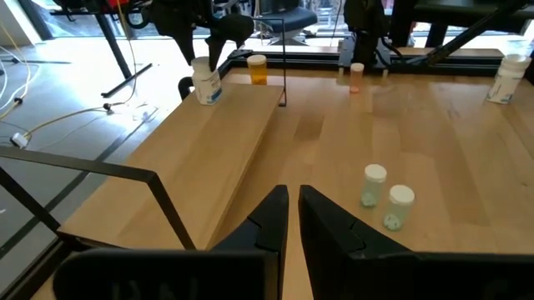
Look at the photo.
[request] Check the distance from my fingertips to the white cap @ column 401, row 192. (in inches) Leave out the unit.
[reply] 9.9
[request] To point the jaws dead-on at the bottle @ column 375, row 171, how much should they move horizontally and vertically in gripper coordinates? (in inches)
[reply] 4.9 right; 3.3 down
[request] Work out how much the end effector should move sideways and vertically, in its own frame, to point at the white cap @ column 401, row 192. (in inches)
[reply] 5.6 right; 3.7 down
